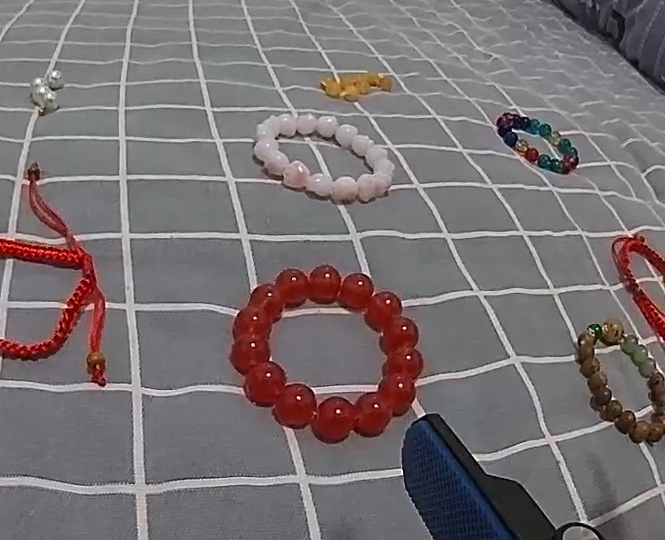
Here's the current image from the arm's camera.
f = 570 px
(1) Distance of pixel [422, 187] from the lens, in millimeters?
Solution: 295
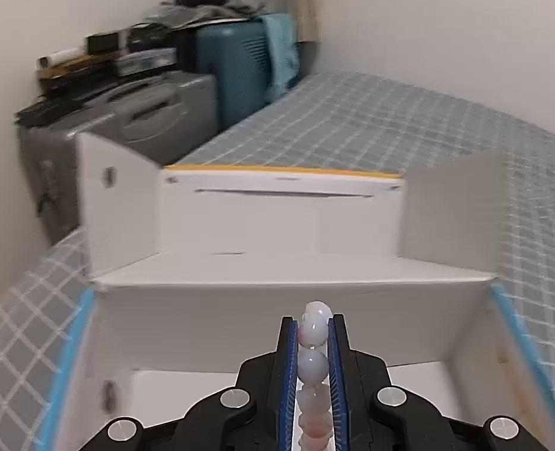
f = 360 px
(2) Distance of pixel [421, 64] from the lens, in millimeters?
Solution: 1049
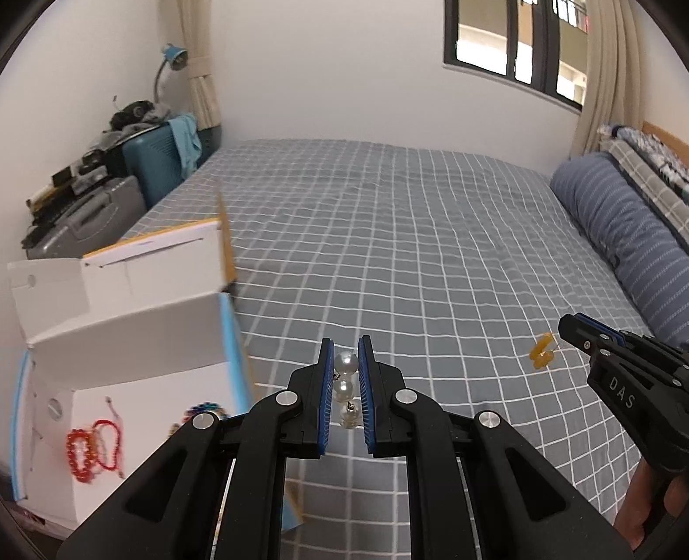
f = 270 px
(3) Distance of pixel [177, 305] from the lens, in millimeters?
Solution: 244
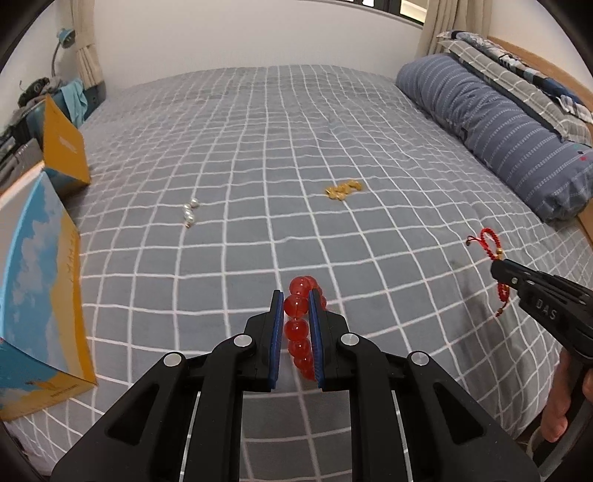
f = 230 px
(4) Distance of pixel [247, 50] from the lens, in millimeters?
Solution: 747
